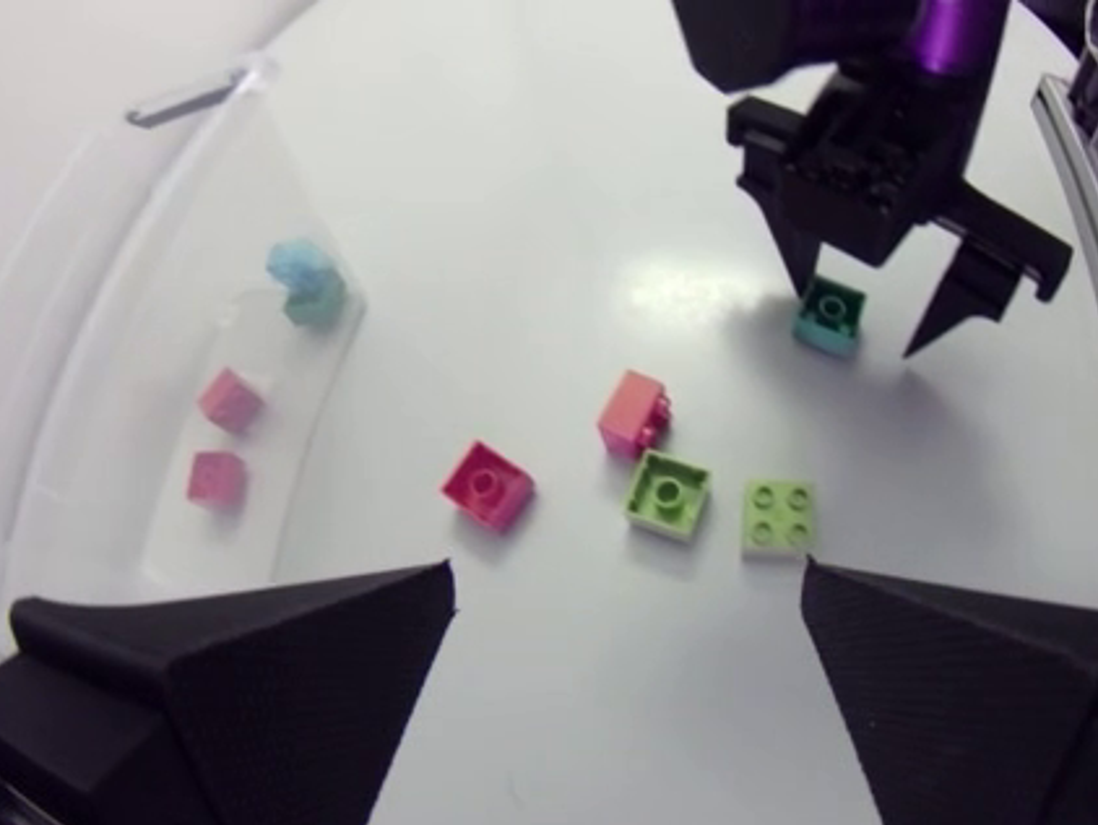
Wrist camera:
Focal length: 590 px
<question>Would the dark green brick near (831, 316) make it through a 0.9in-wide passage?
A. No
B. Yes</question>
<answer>A.</answer>
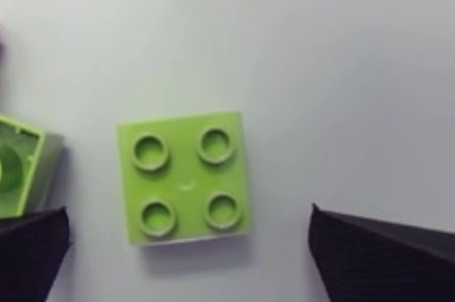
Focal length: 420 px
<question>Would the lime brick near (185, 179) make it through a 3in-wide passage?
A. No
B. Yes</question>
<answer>B.</answer>
